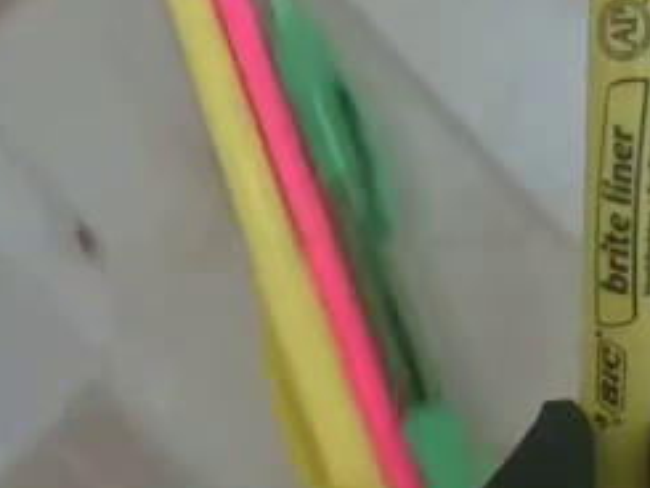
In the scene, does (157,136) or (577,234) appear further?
(157,136)

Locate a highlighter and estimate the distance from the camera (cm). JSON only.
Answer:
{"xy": [627, 123], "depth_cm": 9.2}

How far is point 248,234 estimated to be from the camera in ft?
0.62

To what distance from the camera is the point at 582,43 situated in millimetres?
185

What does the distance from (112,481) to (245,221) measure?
64 millimetres

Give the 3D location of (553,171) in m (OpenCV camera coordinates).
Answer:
(0.050, -0.016, 0.184)

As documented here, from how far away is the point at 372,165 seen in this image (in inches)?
7.33

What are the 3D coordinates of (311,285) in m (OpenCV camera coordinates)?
(-0.002, 0.009, 0.185)

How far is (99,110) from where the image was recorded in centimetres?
20.5

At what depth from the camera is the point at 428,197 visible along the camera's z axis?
0.19 meters

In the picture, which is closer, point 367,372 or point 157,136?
point 367,372

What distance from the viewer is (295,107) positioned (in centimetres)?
18.8

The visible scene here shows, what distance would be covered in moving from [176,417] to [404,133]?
79 mm

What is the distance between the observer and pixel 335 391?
18.1cm

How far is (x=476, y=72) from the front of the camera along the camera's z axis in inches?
7.44
